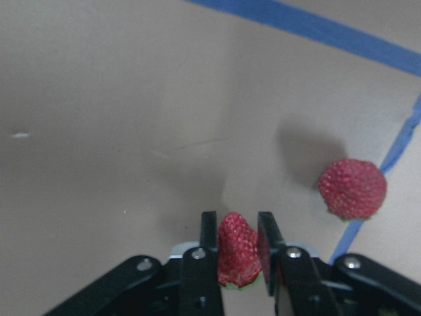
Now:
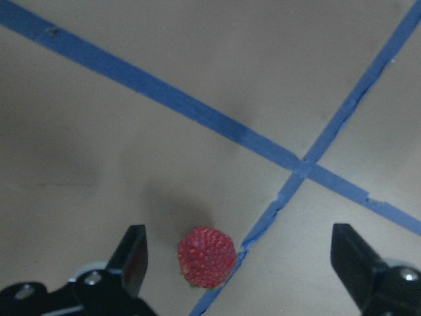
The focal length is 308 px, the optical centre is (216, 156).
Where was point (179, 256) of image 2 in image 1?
[325, 191]
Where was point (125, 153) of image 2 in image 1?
[256, 94]
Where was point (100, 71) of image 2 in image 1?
[224, 9]
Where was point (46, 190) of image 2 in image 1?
[187, 150]
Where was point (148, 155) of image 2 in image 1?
[278, 92]
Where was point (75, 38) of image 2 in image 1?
out of view
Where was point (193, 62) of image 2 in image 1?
out of view
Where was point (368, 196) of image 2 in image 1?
out of view
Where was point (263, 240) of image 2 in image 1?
[399, 164]
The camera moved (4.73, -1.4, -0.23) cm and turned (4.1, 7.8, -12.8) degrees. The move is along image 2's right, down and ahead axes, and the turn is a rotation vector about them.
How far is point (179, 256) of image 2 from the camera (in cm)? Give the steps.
Same point in image 1: (325, 191)
Lens distortion: small
Corrected for the turn = (325, 191) rotated by (-4.1, -7.8, 12.8) degrees = (269, 230)
Parallax in x = 269 - 179 = 90 px
Pixels from centre = 269 - 216 = 53 px
Depth = (focal length × move right - pixels from centre × move ahead) / parallax = (308 × 4.73 - 53 × (-0.23)) / 90 = (1456.84 - (-12.19)) / 90 = 1469.03 / 90 = 16.3 cm
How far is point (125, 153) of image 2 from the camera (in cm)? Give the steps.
Same point in image 1: (256, 94)
Lens distortion: small
Corrected for the turn = (256, 94) rotated by (-4.1, -7.8, 12.8) degrees = (224, 123)
Parallax in x = 224 - 125 = 99 px
Pixels from centre = 224 - 216 = 8 px
Depth = (focal length × move right - pixels from centre × move ahead) / parallax = (308 × 4.73 - 8 × (-0.23)) / 99 = (1456.84 - (-1.84)) / 99 = 1458.68 / 99 = 14.7 cm
